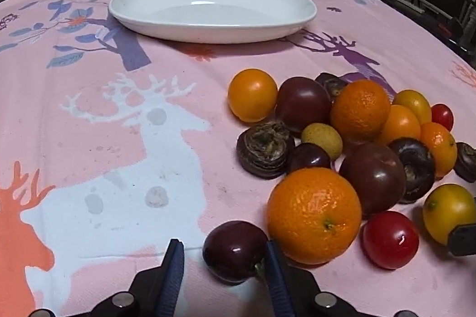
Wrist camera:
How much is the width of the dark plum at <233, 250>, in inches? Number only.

1.0

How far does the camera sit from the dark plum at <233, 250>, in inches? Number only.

4.3

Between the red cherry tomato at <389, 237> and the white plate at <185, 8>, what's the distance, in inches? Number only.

13.5

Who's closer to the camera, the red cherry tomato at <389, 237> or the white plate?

red cherry tomato

